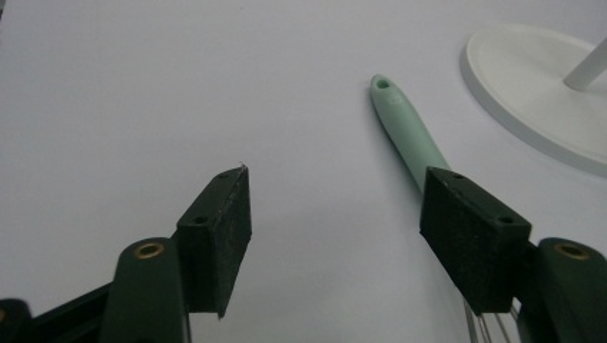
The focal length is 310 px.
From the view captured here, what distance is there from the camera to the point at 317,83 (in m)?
0.257

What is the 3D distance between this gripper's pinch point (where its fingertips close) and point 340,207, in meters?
0.078

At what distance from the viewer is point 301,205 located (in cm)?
18.7

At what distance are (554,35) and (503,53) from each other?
0.341 ft

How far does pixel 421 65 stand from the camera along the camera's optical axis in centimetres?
29.4

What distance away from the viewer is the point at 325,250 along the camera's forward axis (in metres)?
0.172

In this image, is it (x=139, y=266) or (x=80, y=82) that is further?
(x=80, y=82)

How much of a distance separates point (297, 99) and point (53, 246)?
17.6cm

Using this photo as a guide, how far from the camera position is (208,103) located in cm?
22.7

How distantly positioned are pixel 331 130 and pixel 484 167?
11.5 centimetres

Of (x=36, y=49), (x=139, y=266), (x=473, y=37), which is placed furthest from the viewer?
(x=473, y=37)

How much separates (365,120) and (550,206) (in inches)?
5.52

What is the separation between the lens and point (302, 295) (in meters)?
0.157

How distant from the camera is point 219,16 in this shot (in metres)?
0.298

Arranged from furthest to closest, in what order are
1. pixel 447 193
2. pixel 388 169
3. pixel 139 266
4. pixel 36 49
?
pixel 36 49 → pixel 388 169 → pixel 447 193 → pixel 139 266

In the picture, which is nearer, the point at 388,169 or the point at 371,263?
the point at 371,263

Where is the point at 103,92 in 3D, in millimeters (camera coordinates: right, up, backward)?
(-143, 57, -221)

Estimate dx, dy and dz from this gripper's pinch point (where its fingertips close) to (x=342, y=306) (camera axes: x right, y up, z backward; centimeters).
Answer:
(1.0, -6.0, -4.2)

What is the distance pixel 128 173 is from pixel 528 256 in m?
0.194

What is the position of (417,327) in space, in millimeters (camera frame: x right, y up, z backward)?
(57, -78, -154)

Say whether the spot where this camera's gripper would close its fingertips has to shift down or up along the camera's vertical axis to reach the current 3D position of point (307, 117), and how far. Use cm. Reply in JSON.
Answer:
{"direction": "up", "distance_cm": 4.8}

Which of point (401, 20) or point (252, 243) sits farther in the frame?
point (401, 20)

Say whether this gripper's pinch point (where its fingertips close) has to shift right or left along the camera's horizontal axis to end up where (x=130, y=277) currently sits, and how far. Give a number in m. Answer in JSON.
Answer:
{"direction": "left", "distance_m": 0.042}

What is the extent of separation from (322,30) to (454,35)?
149 mm

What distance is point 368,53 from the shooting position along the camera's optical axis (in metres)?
0.293

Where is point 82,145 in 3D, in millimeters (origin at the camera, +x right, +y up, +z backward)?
(-138, 17, -192)

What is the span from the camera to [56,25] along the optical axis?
0.853 ft
